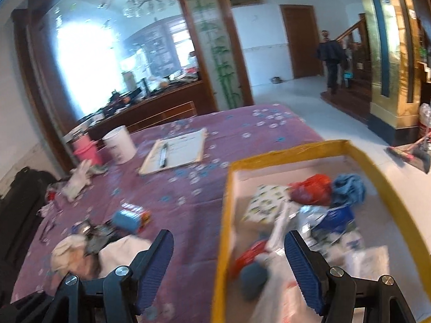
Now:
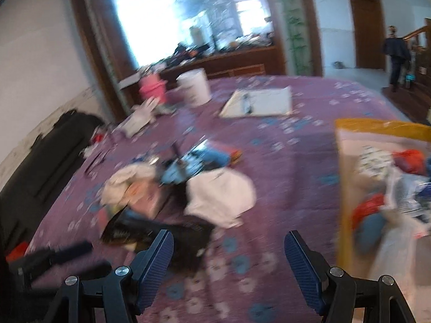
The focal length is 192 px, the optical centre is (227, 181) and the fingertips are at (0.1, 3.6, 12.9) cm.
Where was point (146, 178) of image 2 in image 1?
[80, 247]
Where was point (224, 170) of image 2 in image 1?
[128, 237]
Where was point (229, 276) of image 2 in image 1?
[144, 322]
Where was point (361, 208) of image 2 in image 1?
[241, 259]
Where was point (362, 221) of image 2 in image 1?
[240, 272]
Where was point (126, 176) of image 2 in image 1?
[64, 248]
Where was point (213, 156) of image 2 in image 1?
[125, 222]
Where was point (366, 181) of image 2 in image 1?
[256, 225]
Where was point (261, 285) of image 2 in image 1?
out of view
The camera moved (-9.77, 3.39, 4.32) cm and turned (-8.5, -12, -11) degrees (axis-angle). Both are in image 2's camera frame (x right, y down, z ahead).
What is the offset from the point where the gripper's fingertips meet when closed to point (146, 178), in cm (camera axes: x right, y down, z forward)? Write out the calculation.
Same point in image 1: (80, 247)
Lens distortion: too large to triangulate
Estimated depth ≈ 27.8 cm
Right of the camera ≈ -12.4 cm
Down from the camera ≈ -0.5 cm
From the fingertips = (right, down, depth) − fingertips = (-12.4, -0.5, 27.8) − (0.1, 3.6, 12.9) = (-12.5, -4.1, 14.9) cm
Between the fingers? no
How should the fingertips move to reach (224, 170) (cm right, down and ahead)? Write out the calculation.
Same point in image 1: (128, 237)
Lens distortion: too large to triangulate
Estimated depth ≈ 23.7 cm
Right of the camera = (x − centre x) × depth / focal length = (224 − 227) × 23.7 / 192 = -0.4 cm
Down from the camera = (y − centre y) × depth / focal length = (170 − 181) × 23.7 / 192 = -1.4 cm
From the fingertips = (right, down, depth) − fingertips = (-0.4, -1.4, 23.7) − (0.1, 3.6, 12.9) = (-0.5, -5.0, 10.8) cm
Between the fingers? no
